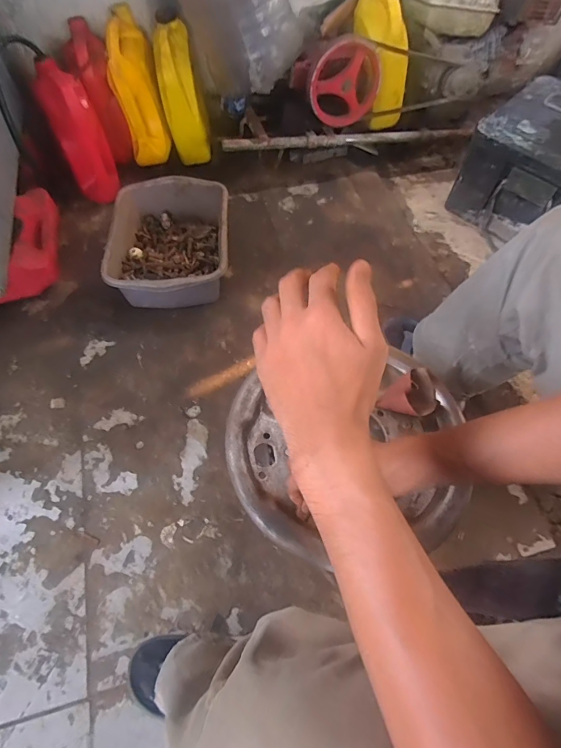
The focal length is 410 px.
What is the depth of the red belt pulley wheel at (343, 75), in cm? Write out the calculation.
Edge pixels: (345, 35), (345, 128)
Physical span ≈ 23.7 cm
Span in pixels = 128 - 35 = 93 px
Depth = focal length * physical span / span in pixels = 410 * 23.7 / 93 = 104.5 cm
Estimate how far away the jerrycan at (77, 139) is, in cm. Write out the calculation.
Edge pixels: (43, 58), (112, 202)
Physical span ≈ 39.2 cm
Span in pixels = sqrt((112 - 43)^2 + (202 - 58)^2) = 160 px
Depth = focal length * physical span / span in pixels = 410 * 39.2 / 160 = 100.5 cm
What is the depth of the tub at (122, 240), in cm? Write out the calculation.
Edge pixels: (164, 176), (164, 309)
Physical span ≈ 31.1 cm
Span in pixels = 309 - 176 = 133 px
Depth = focal length * physical span / span in pixels = 410 * 31.1 / 133 = 95.9 cm
